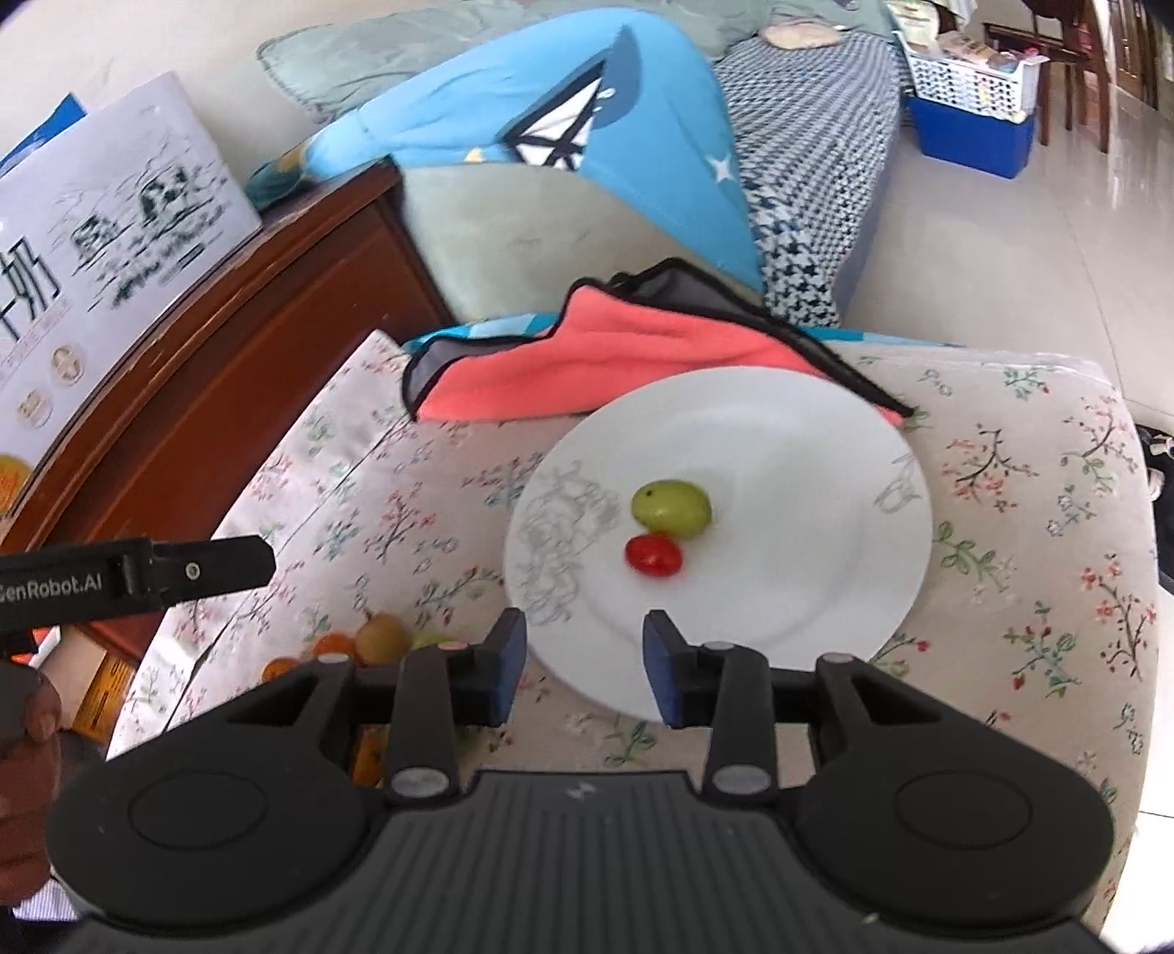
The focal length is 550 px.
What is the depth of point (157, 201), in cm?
30.0
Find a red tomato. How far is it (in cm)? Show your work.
Location: (654, 555)
Endpoints: (625, 555), (682, 555)
Apparent size = 682 - 625 = 57 px
True size ≈ 2.6 cm
Depth = focal length · true size / apparent size = 550 · 2.6 / 57 = 25.1 cm
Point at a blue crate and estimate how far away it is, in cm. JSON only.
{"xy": [952, 133], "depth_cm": 102.1}
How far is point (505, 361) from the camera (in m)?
0.35
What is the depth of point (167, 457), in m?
0.33
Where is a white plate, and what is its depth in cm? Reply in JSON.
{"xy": [808, 561], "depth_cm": 22.5}
